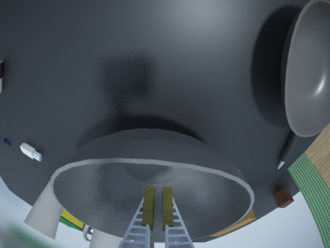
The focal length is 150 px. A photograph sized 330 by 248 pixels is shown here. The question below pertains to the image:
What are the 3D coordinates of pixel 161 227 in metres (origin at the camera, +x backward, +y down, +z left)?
(-0.180, 0.155, 0.005)

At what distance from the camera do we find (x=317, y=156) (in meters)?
0.70

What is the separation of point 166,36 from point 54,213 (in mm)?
312

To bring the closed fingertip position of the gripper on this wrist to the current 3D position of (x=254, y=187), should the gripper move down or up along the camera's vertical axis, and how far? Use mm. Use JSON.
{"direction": "down", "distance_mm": 69}

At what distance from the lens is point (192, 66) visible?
0.11 m

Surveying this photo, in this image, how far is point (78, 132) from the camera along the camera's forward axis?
0.15m

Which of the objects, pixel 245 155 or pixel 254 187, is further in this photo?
pixel 254 187

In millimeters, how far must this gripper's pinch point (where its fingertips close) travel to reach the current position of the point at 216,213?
105

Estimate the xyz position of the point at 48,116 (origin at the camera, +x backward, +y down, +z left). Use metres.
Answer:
(-0.140, -0.010, 0.144)

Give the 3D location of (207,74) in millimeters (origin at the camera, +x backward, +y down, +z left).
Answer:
(-118, -43, -37)

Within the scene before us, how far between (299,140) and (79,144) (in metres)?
0.33

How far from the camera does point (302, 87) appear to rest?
113mm

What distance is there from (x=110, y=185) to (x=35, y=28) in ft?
0.70

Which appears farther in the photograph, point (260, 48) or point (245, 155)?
point (245, 155)

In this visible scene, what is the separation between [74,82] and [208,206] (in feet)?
0.70

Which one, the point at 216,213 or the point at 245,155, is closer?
the point at 216,213

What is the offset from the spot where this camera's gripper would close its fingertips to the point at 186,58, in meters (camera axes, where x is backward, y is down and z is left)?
(-0.007, -0.105, -0.023)

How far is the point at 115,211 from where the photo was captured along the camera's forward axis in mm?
175

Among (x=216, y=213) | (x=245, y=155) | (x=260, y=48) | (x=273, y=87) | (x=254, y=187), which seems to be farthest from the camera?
(x=254, y=187)

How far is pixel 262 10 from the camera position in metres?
0.08

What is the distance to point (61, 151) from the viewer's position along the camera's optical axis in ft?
0.57

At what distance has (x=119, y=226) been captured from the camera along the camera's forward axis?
16.7cm

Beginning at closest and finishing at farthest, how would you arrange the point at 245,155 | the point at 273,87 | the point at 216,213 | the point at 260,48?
the point at 260,48 → the point at 273,87 → the point at 216,213 → the point at 245,155

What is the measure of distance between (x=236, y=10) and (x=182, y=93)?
0.298 ft

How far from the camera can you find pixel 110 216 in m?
0.17
